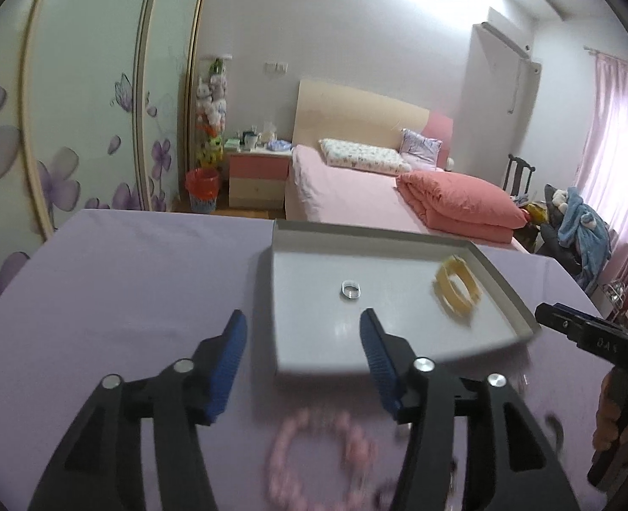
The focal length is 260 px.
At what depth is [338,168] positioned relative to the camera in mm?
1664

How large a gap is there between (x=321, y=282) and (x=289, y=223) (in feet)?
0.289

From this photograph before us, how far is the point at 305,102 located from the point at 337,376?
6.668ft

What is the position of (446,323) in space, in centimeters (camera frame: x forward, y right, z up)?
(26.4, 15.3, -7.7)

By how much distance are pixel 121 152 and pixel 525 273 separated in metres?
1.528

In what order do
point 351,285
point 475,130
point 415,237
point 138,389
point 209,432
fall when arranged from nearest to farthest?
1. point 138,389
2. point 209,432
3. point 351,285
4. point 415,237
5. point 475,130

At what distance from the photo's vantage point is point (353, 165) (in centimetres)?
168.7

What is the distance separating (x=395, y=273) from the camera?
32.6 cm

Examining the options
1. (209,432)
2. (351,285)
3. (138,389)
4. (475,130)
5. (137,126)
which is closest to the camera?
(138,389)

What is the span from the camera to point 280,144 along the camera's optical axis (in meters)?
1.813

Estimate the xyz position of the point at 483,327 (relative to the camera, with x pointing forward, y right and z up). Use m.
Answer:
(0.265, 0.211, -0.089)

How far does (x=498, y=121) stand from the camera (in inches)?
79.86

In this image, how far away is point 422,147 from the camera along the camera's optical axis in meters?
1.954

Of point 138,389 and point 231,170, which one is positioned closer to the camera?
point 138,389

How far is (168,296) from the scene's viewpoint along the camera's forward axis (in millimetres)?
231

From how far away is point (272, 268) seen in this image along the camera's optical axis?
10.24 inches

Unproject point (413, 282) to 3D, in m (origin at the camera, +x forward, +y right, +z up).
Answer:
(0.317, 0.128, -0.035)

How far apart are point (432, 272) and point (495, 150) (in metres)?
2.908

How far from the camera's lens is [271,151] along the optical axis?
1.733 meters

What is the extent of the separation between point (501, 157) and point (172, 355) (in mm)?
3328

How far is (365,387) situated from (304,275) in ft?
0.472

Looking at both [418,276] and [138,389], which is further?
[418,276]

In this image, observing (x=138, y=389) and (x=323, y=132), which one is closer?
(x=138, y=389)
